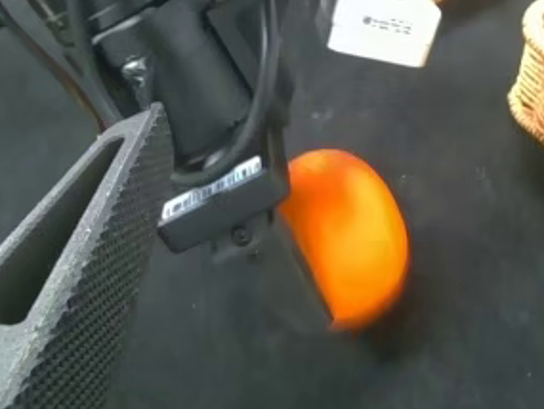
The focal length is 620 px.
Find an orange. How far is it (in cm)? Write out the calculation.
Pixel: (342, 215)
Edge pixels: (313, 151), (384, 310)
Apparent size = √((384 - 313)² + (310 - 151)²) = 174 px
Physical size ≈ 8.0 cm
Distance from the camera = focal length × physical size / apparent size = 620 × 8.0 / 174 = 28.5 cm
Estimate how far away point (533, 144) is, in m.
0.370
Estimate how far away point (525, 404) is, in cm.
28.7
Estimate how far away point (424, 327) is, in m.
0.313
